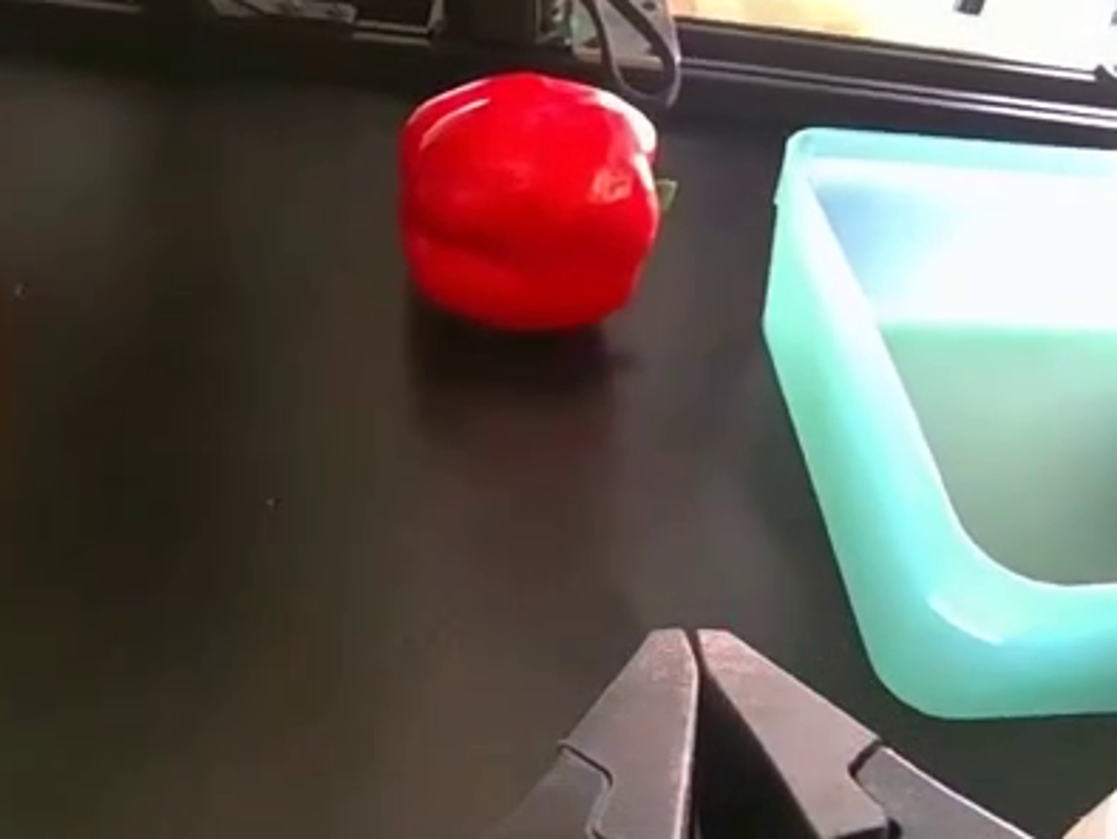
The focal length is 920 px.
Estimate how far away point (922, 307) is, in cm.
35.1
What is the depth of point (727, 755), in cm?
8.4
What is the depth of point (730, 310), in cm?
34.3
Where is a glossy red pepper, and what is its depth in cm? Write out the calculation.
Location: (528, 145)
Edges: (401, 202), (659, 202)
Apparent span = 659 - 401 = 258 px
Real span ≈ 7.9 cm
Depth = focal length × real span / apparent span = 920 × 7.9 / 258 = 28.2 cm
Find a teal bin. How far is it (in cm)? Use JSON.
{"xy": [1058, 491], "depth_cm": 30.0}
